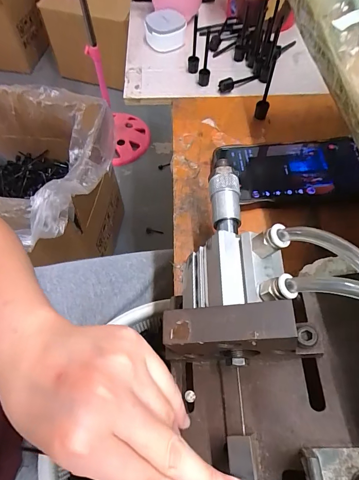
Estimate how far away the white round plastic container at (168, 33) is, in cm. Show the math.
Opposite edges: (165, 8), (165, 53)
Actual size ≈ 6.3 cm
Size in pixels = 53 - 8 = 45 px
Focal length ≈ 310 px
Distance = focal length · actual size / size in pixels = 310 · 6.3 / 45 = 43.4 cm
